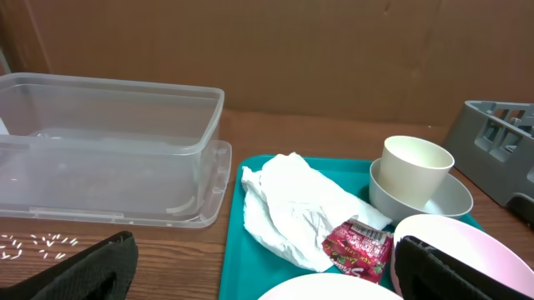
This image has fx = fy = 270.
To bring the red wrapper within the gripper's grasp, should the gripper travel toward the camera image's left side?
no
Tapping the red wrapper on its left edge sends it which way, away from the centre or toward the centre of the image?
away from the centre
